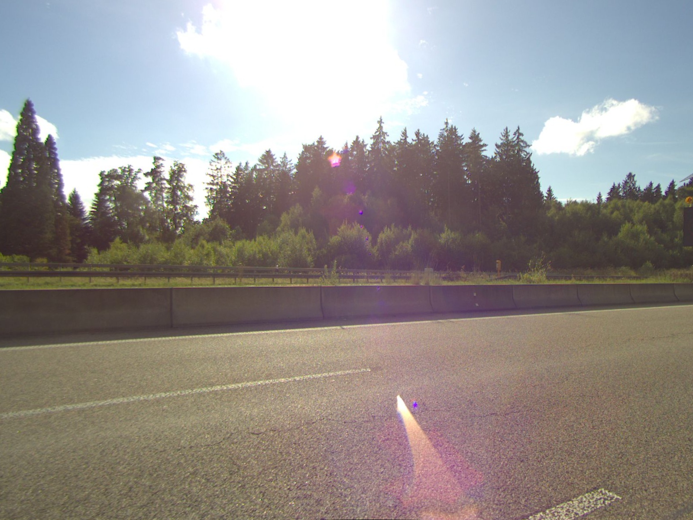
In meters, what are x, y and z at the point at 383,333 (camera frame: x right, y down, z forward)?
(0.76, 1.43, 8.66)

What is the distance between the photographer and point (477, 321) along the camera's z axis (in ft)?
34.0

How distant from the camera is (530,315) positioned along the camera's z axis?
11791 millimetres

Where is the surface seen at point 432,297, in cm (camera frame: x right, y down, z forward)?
(260, 107, 1270)

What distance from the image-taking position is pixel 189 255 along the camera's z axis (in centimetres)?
4817

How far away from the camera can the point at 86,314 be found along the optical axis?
871cm

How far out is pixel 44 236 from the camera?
80248 millimetres

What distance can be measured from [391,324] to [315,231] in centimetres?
5836

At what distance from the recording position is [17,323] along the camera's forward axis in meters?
8.22

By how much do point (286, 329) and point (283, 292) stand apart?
1.71 m

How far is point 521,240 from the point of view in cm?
7381

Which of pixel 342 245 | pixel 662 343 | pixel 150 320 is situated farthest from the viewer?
pixel 342 245

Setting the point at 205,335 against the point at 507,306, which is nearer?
the point at 205,335

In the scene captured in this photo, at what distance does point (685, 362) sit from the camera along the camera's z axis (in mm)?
6291

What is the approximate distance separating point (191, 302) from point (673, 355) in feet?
30.5

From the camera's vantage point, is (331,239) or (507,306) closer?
(507,306)

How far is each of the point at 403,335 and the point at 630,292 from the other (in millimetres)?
14260

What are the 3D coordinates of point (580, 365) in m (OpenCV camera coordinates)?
(3.53, 1.52, 6.21)

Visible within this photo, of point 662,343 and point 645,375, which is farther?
point 662,343

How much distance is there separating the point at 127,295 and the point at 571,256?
246 feet

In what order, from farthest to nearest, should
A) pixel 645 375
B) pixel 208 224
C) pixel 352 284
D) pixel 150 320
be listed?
1. pixel 208 224
2. pixel 352 284
3. pixel 150 320
4. pixel 645 375

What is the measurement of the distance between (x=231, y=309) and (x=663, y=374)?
324 inches

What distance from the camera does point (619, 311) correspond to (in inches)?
506
